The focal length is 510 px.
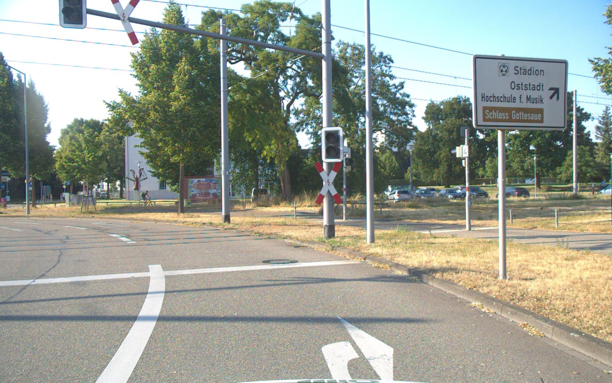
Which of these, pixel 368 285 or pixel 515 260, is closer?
pixel 368 285

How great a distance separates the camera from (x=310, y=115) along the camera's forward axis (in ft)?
142

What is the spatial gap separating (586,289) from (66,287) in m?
7.95

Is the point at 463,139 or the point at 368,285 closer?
the point at 368,285

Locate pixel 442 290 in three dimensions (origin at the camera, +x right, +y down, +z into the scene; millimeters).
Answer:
(2007, 1485, 7846)

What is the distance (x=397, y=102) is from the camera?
139 ft

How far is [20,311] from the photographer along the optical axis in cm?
676

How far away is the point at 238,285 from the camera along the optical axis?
27.4 ft

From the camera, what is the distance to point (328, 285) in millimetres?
8260

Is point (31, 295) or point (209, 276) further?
point (209, 276)

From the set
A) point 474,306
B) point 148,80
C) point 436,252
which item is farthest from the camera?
point 148,80

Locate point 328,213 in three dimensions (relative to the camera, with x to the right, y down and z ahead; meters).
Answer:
(1.01, 1.36, 29.58)

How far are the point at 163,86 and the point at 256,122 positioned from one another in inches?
244

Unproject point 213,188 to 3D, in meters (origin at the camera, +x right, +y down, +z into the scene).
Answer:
(-7.84, -0.01, 41.17)

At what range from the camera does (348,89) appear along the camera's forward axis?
135ft

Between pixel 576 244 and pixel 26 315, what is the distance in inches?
468

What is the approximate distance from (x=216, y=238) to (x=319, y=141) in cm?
2620

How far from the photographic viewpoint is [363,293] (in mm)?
7662

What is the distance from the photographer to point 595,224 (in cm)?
1717

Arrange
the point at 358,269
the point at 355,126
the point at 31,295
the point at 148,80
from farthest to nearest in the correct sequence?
the point at 355,126 → the point at 148,80 → the point at 358,269 → the point at 31,295

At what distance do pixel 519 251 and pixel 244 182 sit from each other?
34301 millimetres

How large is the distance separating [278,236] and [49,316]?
36.5 ft

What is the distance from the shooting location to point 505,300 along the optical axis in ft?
21.5
